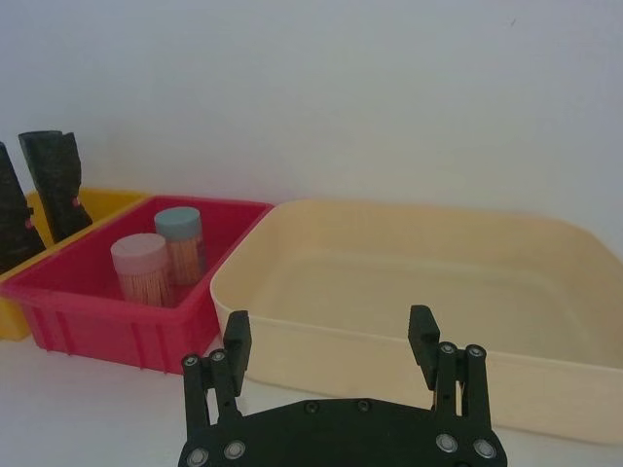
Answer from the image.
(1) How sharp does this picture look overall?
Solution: A bit soft and hazy
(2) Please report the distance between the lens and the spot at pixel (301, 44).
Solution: 0.435 metres.
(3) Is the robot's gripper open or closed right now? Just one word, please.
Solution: Open
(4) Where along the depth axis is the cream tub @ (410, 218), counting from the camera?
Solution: 0.466 metres.
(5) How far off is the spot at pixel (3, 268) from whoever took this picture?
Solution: 0.385 metres.
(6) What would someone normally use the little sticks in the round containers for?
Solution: They look like toothpicks, which are normally used for cleaning between teeth or picking up small bits of food.
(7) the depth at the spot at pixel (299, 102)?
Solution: 0.466 metres.
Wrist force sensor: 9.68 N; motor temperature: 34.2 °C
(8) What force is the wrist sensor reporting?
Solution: 9.68 N
